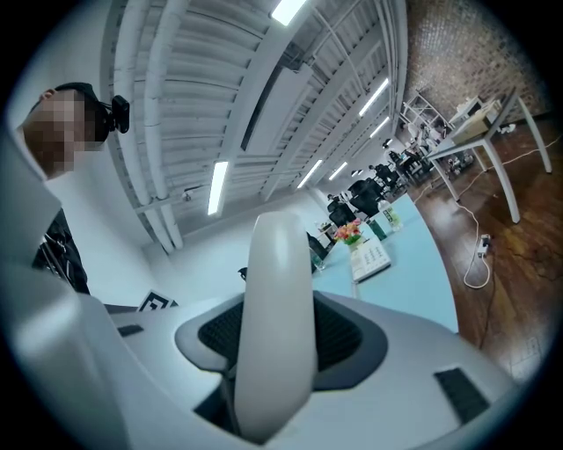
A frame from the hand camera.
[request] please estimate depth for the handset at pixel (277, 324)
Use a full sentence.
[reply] From the viewpoint of this photo, the handset at pixel (277, 324) is 7 centimeters away.
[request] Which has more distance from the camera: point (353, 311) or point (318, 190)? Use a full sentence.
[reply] Of point (318, 190) and point (353, 311), the more remote from the camera is point (318, 190).
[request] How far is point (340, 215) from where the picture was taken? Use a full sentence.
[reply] Measured from the camera, point (340, 215) is 271 centimeters away.
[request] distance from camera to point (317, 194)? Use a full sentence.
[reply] In this image, the depth of point (317, 194) is roughly 499 centimeters.
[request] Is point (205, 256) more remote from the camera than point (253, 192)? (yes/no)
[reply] no
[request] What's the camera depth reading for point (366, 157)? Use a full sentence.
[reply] The picture puts point (366, 157) at a depth of 415 centimeters.
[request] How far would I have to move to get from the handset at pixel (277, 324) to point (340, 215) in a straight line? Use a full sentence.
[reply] The handset at pixel (277, 324) and point (340, 215) are 294 centimeters apart.
